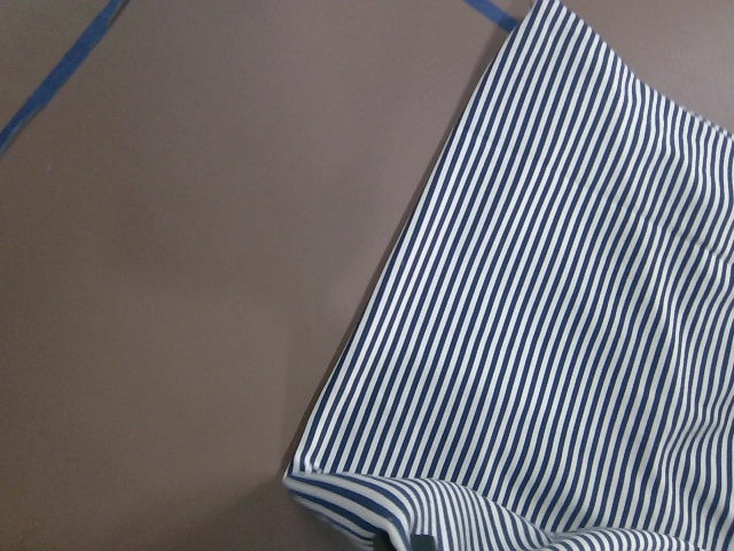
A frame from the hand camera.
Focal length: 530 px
Prompt: Along the viewing direction, how far away is the point at (x=486, y=313)? Answer in centimetres.
Response: 29.4 centimeters

Prompt: Along the viewing direction, how far away is the point at (x=681, y=535)? Answer in centimetres.
Response: 29.1 centimeters

Prompt: Along the viewing direction, how far away is the point at (x=181, y=278)? Answer in centimetres.
Response: 28.1 centimeters

Prompt: Along the viewing direction, how far away is the point at (x=446, y=216)? Answer in centimetres.
Response: 29.7 centimeters

Prompt: Along the viewing direction, how far away is the point at (x=281, y=253)? Answer in centimetres.
Response: 28.8 centimeters

Prompt: Along the viewing direction, how far away is the point at (x=156, y=473)? Answer in centimetres.
Response: 27.0 centimeters

